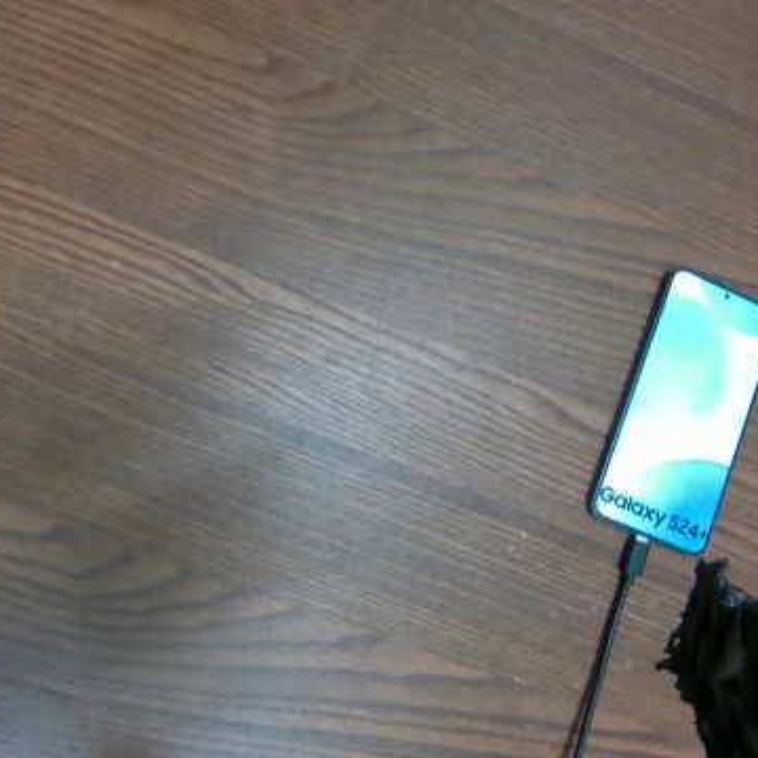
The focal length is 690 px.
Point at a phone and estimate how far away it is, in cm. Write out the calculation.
Pixel: (662, 483)
Edges: (644, 534), (728, 289)
Span in pixels = sqrt((728 - 644)^2 + (534 - 289)^2) = 259 px
Actual span: about 15.5 cm
Distance = focal length * actual span / span in pixels = 690 * 15.5 / 259 = 41.3 cm
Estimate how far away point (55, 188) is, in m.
0.365
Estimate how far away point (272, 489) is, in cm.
37.1
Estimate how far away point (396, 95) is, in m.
0.397
